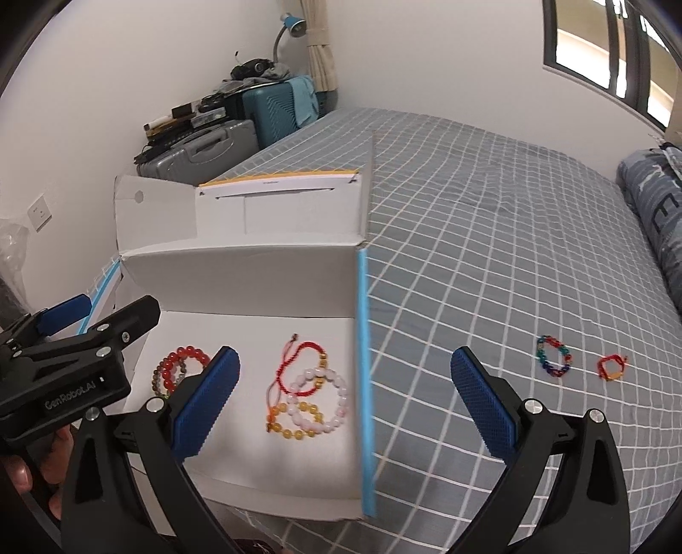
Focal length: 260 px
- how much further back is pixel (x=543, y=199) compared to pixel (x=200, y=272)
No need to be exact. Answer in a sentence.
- The gap is 31 centimeters.
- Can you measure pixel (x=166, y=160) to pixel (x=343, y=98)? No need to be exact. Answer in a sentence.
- That's roughly 91 centimeters.
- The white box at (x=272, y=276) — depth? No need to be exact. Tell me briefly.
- Roughly 28 centimeters.
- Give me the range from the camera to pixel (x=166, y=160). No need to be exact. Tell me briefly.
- Depth: 60 centimeters.
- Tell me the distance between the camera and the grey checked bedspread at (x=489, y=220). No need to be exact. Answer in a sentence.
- That's 51 centimeters.
